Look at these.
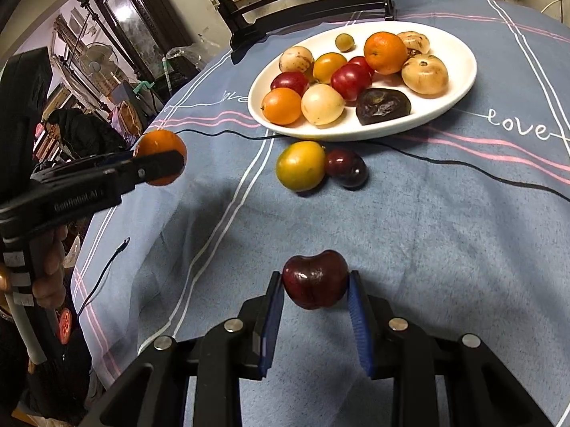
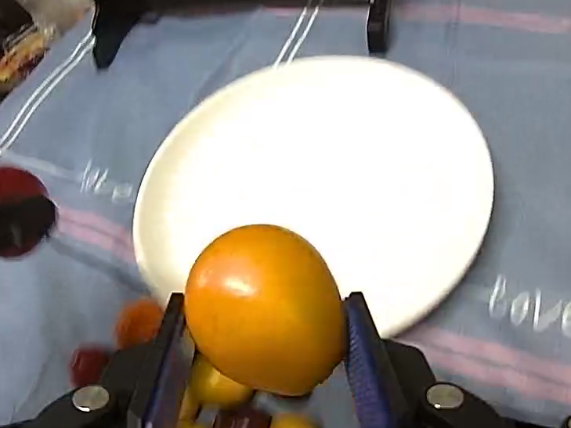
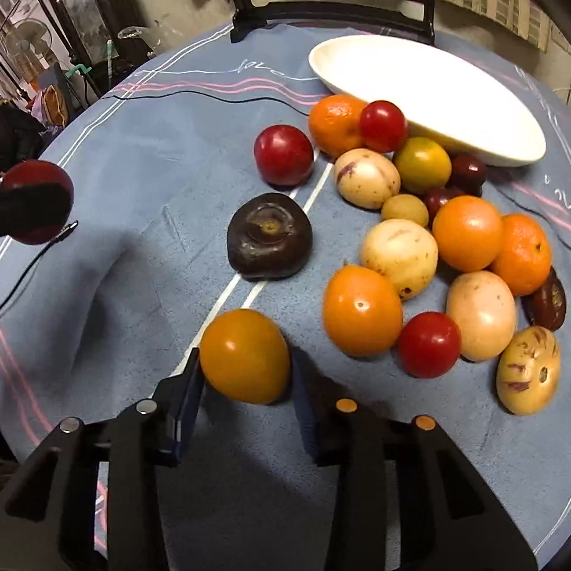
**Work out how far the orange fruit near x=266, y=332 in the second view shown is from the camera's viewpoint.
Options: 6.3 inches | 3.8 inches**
3.8 inches

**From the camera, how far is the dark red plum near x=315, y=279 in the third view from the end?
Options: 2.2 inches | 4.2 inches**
4.2 inches

